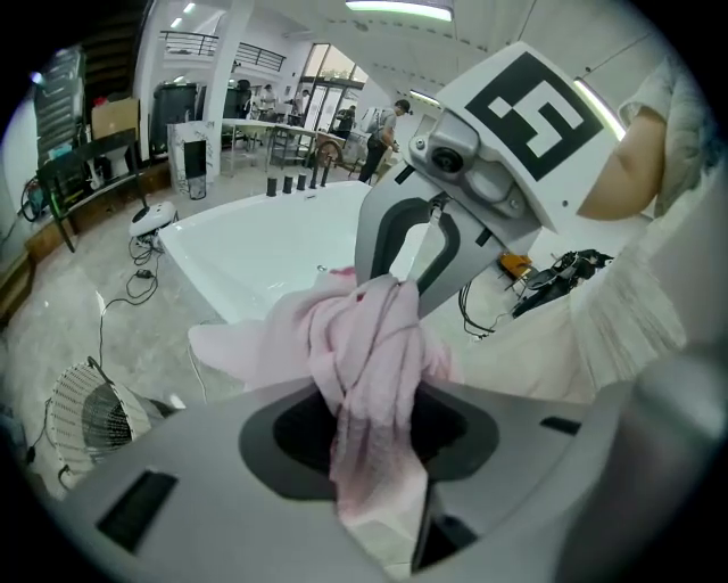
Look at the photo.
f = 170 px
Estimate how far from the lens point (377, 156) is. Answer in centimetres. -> Approx. 248.5cm
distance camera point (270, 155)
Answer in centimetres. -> Approx. 227.6cm
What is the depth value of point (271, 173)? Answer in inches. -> Approx. 92.9in
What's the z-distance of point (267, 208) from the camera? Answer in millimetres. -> Approx. 653mm
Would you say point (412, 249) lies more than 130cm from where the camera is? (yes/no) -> No
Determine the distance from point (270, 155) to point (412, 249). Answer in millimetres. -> Approx. 3175mm
